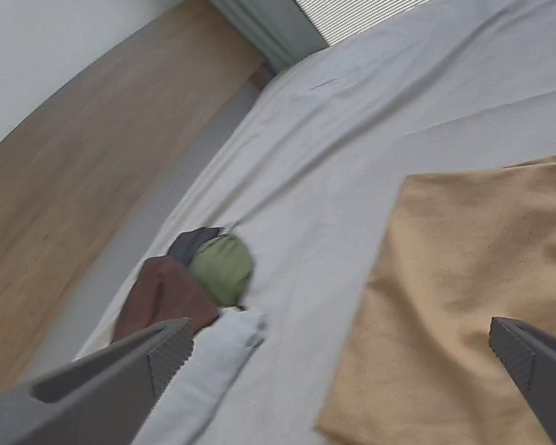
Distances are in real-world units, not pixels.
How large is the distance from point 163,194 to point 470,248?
91.8cm

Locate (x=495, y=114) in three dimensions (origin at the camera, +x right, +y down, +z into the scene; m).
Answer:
(0.250, -0.119, 0.306)

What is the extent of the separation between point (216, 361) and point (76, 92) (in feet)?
2.813

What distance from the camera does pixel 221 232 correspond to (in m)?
0.562

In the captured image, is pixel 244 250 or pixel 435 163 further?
pixel 244 250

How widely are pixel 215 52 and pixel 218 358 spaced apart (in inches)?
42.71

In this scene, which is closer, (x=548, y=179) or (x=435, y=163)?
(x=548, y=179)

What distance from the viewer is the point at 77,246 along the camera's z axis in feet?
2.669

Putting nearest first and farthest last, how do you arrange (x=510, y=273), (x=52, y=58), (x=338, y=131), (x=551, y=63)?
(x=510, y=273)
(x=551, y=63)
(x=338, y=131)
(x=52, y=58)

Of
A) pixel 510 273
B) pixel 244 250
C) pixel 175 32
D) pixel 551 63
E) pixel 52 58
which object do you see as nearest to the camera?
pixel 510 273

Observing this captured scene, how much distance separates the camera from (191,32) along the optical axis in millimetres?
1058

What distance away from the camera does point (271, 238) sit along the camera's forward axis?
0.498 metres

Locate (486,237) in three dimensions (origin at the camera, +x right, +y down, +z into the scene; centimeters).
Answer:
(15.2, 1.6, 21.1)

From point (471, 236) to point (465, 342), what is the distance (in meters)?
0.085

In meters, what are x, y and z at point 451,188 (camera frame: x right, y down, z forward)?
(0.155, -0.027, 0.263)

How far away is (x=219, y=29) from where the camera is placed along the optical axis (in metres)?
1.124

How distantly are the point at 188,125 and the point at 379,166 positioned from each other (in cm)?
79.8

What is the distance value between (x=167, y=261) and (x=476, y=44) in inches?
24.59

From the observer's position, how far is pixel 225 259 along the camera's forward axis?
46.8cm

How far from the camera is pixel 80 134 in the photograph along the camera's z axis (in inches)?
32.85

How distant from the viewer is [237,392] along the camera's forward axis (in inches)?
13.90

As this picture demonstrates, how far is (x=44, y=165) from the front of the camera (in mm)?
776
